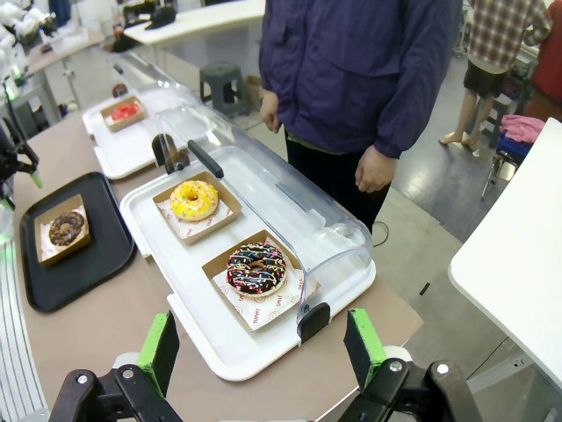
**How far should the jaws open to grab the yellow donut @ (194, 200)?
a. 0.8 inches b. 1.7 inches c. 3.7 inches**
c.

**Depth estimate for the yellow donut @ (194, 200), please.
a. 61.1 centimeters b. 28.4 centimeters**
a.

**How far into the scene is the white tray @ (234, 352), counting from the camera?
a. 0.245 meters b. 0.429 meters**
b.

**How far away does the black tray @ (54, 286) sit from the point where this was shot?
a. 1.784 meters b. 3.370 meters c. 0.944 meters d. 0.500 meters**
d.

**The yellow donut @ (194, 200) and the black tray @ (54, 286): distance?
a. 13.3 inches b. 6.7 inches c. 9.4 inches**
a.

